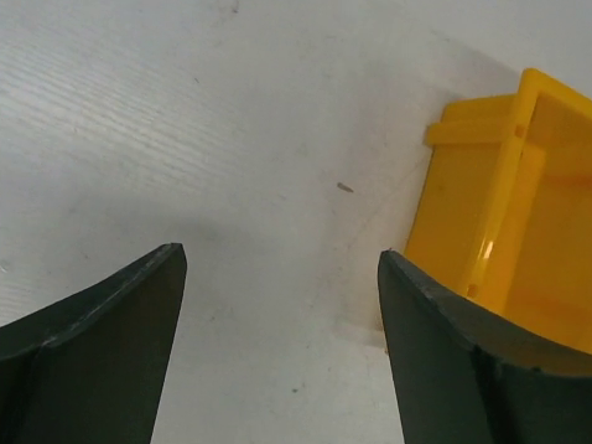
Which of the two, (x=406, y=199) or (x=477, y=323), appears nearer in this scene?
(x=477, y=323)

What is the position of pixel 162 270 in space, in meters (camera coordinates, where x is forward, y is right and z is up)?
(0.127, -0.035, -0.013)

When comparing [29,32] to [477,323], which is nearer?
[477,323]

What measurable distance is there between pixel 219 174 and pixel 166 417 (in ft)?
0.47

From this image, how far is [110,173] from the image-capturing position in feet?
0.84

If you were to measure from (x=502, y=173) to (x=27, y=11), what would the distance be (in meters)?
0.25

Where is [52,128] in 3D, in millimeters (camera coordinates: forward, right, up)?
(243, -123, 47)

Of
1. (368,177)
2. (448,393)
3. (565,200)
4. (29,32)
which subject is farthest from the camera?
(565,200)

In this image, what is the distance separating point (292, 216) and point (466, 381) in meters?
0.23

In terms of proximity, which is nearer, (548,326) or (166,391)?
(166,391)

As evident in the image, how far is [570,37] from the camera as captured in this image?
1.190 ft

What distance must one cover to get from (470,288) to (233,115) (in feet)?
0.53

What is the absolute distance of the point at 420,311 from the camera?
9.9 cm

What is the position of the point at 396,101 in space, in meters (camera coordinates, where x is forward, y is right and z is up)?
(0.314, 0.066, 0.079)

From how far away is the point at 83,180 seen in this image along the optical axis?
0.827 ft

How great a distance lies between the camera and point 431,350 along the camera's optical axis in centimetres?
9.1

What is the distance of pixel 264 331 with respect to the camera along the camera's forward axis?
0.985 feet

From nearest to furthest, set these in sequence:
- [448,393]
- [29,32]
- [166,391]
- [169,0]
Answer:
[448,393] < [29,32] < [169,0] < [166,391]

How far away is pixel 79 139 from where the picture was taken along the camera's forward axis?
9.79 inches

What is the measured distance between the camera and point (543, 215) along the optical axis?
35.5 centimetres

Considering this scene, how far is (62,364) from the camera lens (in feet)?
0.25

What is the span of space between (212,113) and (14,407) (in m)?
0.23

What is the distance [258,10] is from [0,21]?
13.1 centimetres
